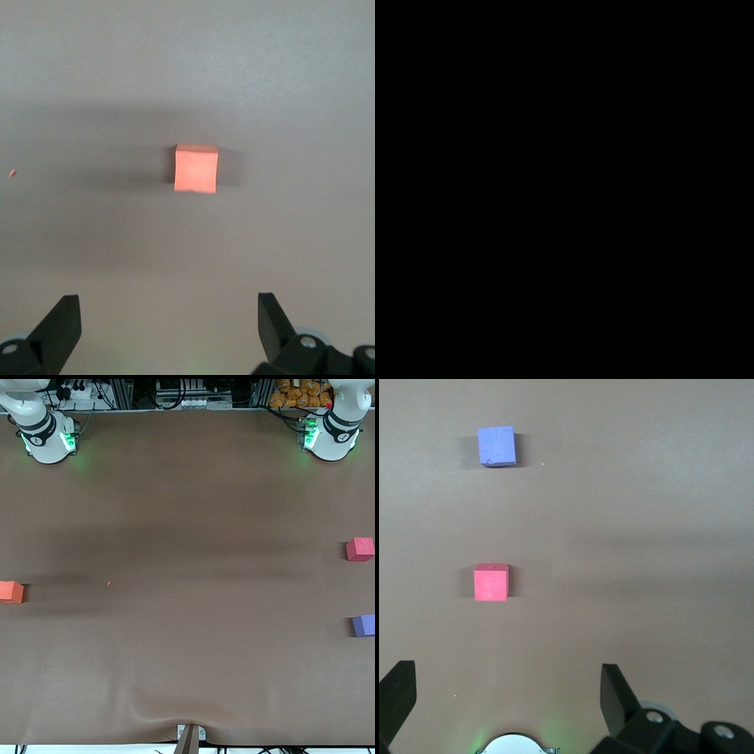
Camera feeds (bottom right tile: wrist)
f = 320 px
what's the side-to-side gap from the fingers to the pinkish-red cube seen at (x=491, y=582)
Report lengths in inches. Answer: Left by 2.3 in
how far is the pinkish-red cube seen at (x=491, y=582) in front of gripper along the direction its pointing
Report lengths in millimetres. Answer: About 423 mm
